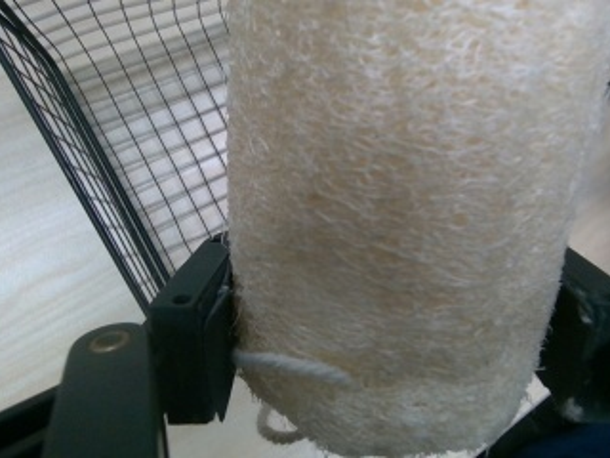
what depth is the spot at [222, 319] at about 7.5 centimetres
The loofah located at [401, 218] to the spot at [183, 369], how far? about 4.4 centimetres
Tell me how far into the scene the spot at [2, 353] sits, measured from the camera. about 22.5 centimetres
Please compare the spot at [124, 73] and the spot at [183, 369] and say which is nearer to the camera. the spot at [183, 369]
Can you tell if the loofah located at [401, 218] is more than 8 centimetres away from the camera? nope
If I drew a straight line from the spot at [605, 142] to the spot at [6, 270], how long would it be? about 42.7 centimetres
